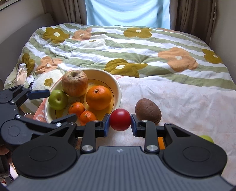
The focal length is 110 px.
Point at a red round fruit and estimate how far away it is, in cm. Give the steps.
Position in the image: (120, 119)
Endpoints: (120, 108), (120, 131)
Apparent size = 131 − 108 = 23 px
Real size ≈ 2.9 cm
Depth = focal length × real size ÷ apparent size = 110 × 2.9 ÷ 23 = 13.9 cm
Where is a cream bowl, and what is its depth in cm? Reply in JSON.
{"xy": [116, 88], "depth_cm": 25.4}
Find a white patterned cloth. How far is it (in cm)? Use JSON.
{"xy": [184, 103], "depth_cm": 24.3}
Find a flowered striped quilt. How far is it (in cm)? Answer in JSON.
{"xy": [133, 48], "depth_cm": 75.2}
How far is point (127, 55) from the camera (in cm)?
70.5
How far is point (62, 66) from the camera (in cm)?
73.3
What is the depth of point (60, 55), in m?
0.826
